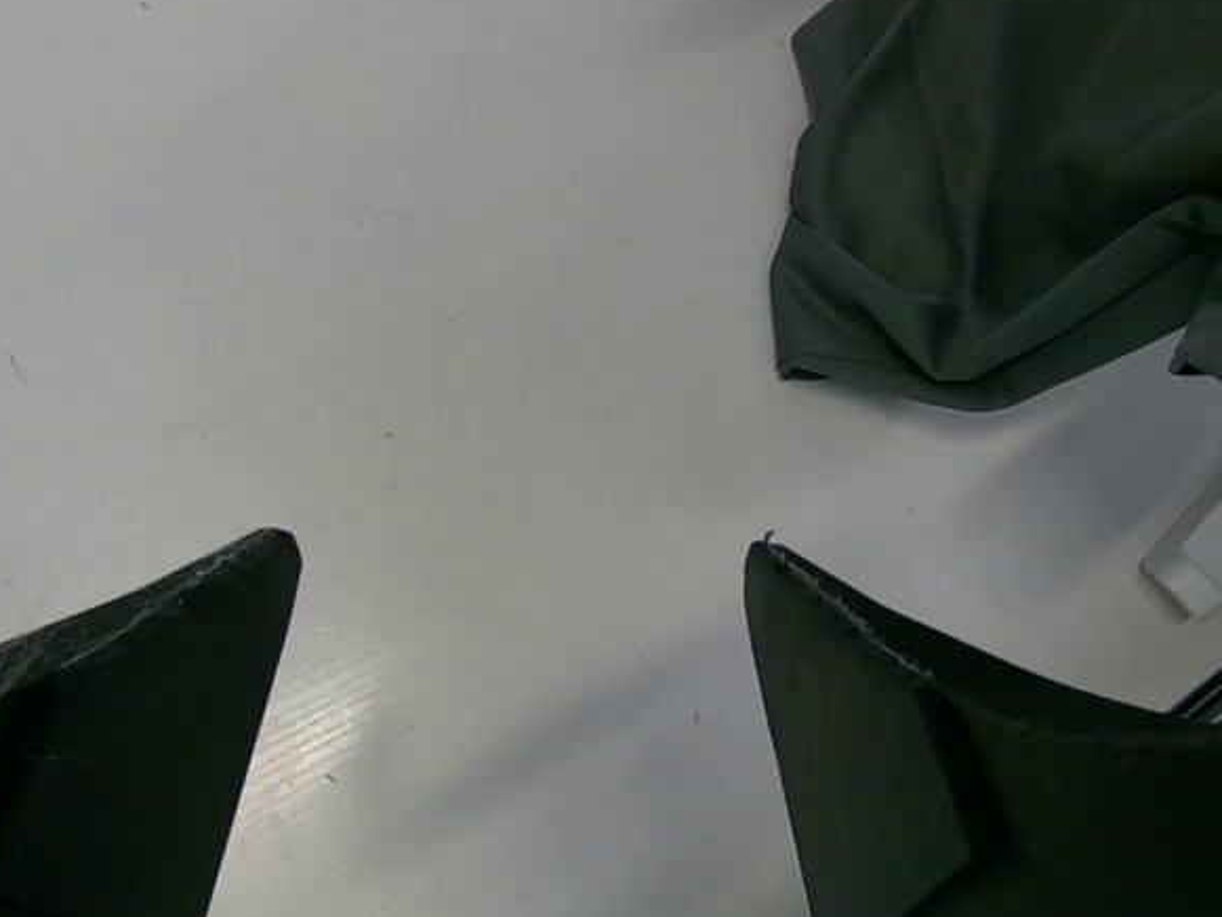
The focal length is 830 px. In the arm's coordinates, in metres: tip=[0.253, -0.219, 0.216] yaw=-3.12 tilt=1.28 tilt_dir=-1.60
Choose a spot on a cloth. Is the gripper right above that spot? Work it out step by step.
Cloth: at (1004, 226)
Spot straight below the gripper: (451, 691)
Offset right in the image ≈ 0.222 m
Offset up in the image ≈ 0.190 m
Image right, in the arm's axes = (cos(yaw), sin(yaw)) = (cos(-3.12), sin(-3.12)) = (-1.000, -0.022)
Image up, in the arm's axes = (-sin(yaw), cos(yaw)) = (0.022, -1.000)
Move = offset right × image right + offset up × image up = 0.222 × (-1.000, -0.022) + 0.190 × (0.022, -1.000) = (-0.218, -0.195) m
Target = tip + move = (0.253, -0.219) + (-0.218, -0.195) = (0.035, -0.414) m
Length of the move = √((-0.218)² + (-0.195)²) = 0.292 m
Lined up (within 0.02 m)? 0.292 ≥ 0.02, so no
